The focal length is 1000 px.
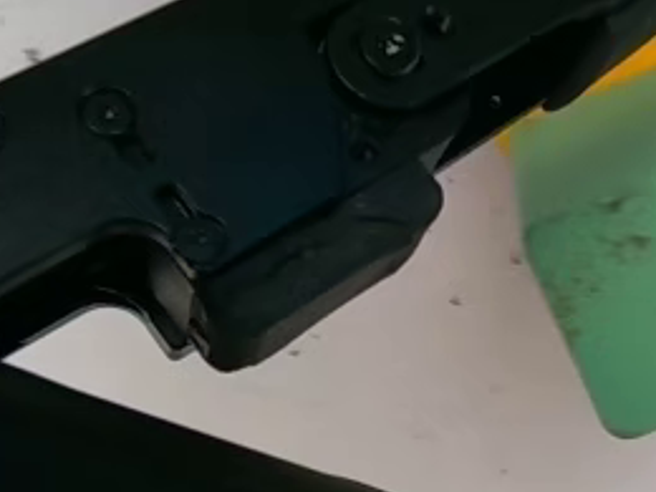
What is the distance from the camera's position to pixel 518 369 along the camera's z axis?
13.36 inches

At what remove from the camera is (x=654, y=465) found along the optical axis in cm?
35.0

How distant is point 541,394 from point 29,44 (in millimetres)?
196

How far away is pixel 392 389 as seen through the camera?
0.35 meters

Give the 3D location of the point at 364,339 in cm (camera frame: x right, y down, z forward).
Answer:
(1.3, 3.2, 34.1)

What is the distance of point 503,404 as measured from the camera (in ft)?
1.14

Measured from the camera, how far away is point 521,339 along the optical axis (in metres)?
0.33

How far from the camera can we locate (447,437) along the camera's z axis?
0.35 m

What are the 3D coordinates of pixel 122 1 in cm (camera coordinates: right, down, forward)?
(-5.6, -6.9, 30.1)

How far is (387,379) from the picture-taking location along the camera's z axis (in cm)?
34.7

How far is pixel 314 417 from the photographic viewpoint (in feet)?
1.18

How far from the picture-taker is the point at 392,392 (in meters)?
0.35

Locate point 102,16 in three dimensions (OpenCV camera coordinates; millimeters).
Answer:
(-63, -65, 304)
